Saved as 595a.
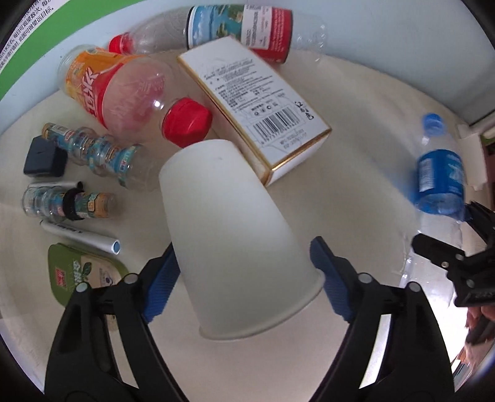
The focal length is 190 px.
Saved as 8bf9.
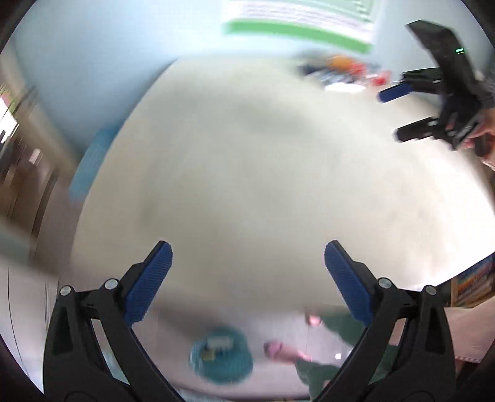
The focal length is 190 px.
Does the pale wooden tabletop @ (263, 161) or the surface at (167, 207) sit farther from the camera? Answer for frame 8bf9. Probably the pale wooden tabletop @ (263, 161).
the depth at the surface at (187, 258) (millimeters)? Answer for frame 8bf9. Maybe 241 millimeters.
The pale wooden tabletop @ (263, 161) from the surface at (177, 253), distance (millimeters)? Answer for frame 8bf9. Close to 203 millimeters.
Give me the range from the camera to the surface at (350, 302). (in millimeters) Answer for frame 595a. I'd estimate 61 millimeters.
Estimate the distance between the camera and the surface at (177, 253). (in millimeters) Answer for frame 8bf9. Close to 244 millimeters.
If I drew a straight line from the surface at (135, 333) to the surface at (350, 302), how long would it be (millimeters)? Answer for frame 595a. Close to 82 millimeters.
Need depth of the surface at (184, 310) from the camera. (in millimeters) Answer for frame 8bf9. 210 millimeters.
